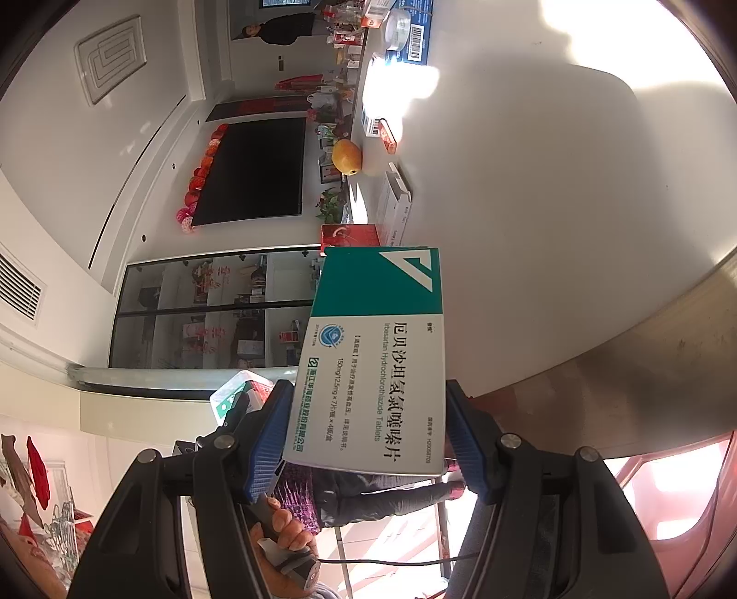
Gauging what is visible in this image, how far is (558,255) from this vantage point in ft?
0.37

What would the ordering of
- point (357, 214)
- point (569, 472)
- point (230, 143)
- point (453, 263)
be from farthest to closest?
1. point (230, 143)
2. point (357, 214)
3. point (453, 263)
4. point (569, 472)

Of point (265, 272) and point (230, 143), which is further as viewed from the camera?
point (230, 143)

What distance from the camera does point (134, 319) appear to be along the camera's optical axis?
63.77 inches

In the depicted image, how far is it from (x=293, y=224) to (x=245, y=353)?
1.22 meters

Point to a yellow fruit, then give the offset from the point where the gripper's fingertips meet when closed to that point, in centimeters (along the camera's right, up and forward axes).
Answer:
(347, 156), offset (-4.0, 33.3, 36.7)

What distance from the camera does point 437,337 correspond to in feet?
0.37

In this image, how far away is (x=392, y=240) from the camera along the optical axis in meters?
0.36

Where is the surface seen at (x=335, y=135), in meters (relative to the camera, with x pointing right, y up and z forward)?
(-0.353, 1.911, 2.689)

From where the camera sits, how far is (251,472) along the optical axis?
0.222ft

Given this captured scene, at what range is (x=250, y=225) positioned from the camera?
2287 millimetres

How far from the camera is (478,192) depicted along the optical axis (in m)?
0.17

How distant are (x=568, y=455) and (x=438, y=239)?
0.21m

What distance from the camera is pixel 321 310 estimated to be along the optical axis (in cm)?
12.8

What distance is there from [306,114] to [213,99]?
1803mm

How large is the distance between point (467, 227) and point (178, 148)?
3760 millimetres

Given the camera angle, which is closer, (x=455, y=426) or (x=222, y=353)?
(x=455, y=426)

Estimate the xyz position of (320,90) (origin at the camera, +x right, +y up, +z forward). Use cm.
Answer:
(-63.7, 298.0, 297.5)
